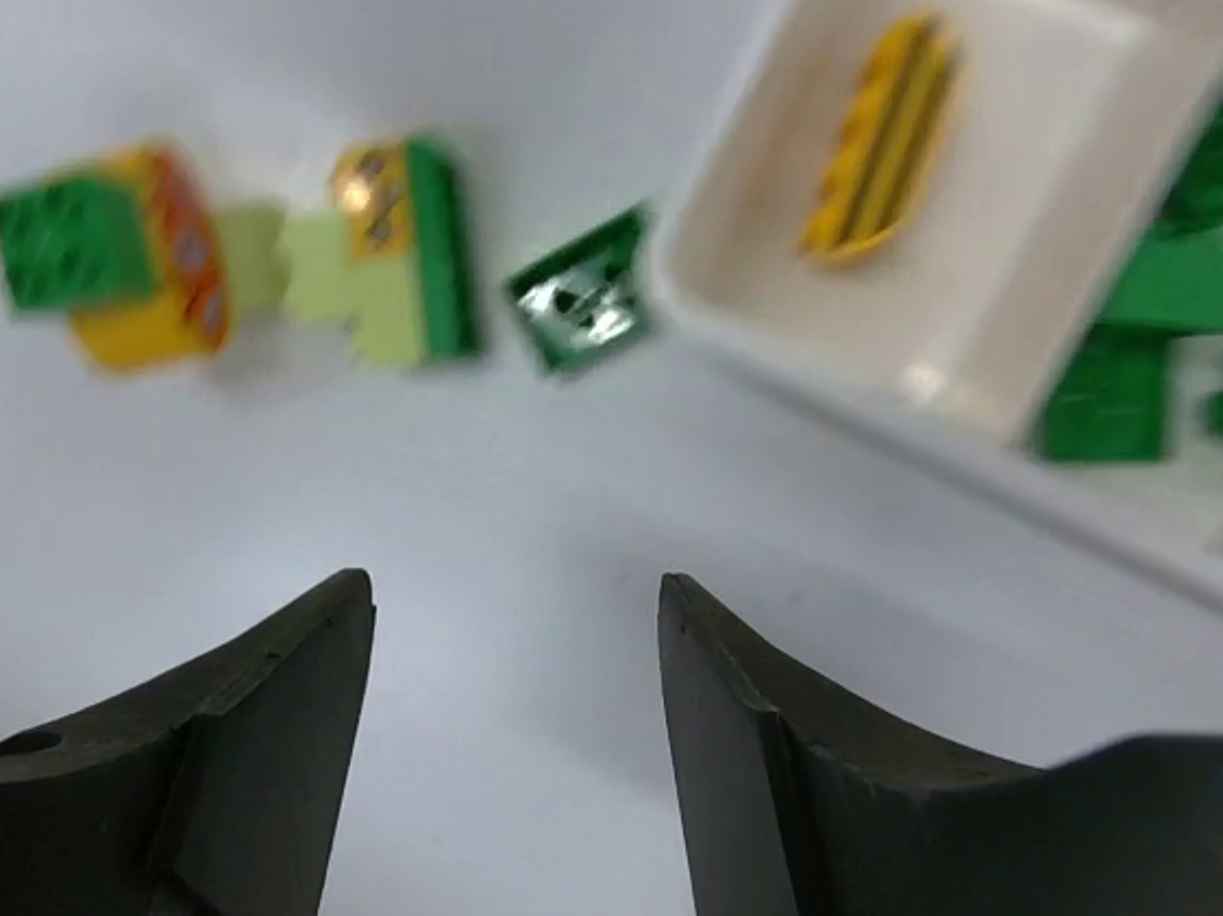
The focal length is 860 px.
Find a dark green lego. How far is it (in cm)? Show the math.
Pixel: (70, 236)
Edge pixels: (56, 179), (84, 304)
Span in pixels = √((84 - 56)² + (304 - 179)²) = 128 px
Actual span ≈ 3.3 cm
Distance = focal length × actual span / span in pixels = 860 × 3.3 / 128 = 22.2 cm
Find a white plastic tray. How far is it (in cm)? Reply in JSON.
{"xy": [1095, 64], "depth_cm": 23.8}
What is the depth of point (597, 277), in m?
0.259
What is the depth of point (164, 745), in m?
0.074
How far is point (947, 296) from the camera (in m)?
0.253
